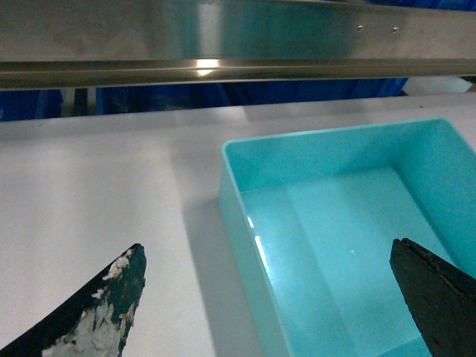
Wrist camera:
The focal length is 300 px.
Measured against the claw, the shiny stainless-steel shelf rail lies left.
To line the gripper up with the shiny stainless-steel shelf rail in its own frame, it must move 1.7 inches up.
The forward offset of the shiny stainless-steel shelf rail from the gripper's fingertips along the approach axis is 9.1 inches.
